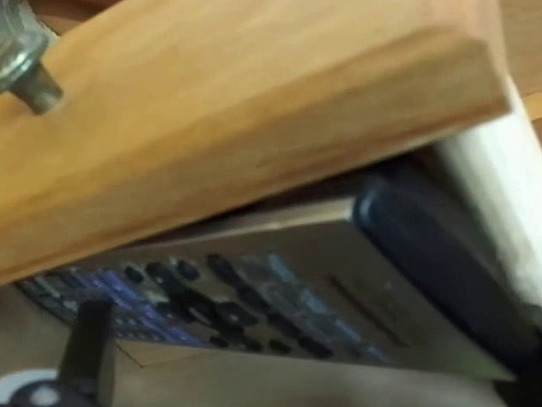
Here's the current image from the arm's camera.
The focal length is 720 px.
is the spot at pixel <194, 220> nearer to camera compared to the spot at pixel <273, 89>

No

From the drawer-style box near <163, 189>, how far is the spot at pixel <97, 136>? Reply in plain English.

The Euclidean distance from the drawer-style box near <163, 189> to the spot at pixel <97, 136> measures 24 mm.

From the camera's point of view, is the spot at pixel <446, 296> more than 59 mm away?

Yes

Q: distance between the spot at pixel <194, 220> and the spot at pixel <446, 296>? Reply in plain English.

From the spot at pixel <194, 220> to the spot at pixel <446, 296> it is 51 mm.

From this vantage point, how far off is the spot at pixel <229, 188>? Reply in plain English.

Along the camera's viewing axis, the spot at pixel <229, 188> is 134 mm out.

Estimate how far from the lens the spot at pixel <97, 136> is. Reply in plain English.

The spot at pixel <97, 136> has a depth from the camera of 150 mm.

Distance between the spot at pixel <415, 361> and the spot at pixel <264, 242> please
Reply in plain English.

The spot at pixel <264, 242> lies at a distance from the spot at pixel <415, 361> of about 44 mm.

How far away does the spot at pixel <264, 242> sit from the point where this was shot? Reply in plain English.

From the viewpoint of this photo, the spot at pixel <264, 242> is 138 mm away.

